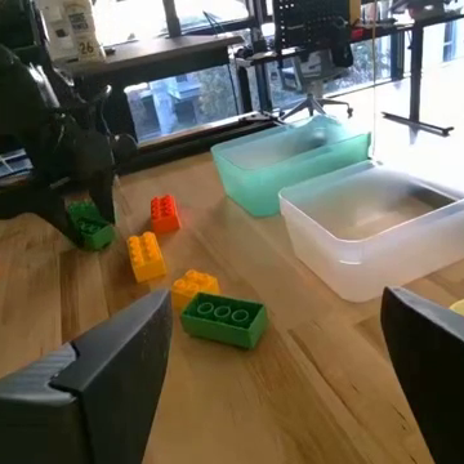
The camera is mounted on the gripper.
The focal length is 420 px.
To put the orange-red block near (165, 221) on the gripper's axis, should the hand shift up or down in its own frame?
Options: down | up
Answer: down
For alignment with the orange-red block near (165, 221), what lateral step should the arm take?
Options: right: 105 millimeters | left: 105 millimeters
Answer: left: 105 millimeters
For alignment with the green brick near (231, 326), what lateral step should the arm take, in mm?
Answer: left: 19 millimeters
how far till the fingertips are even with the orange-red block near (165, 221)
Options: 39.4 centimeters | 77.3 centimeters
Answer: 39.4 centimeters
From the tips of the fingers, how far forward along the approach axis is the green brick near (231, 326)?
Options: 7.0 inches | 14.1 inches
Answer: 7.0 inches
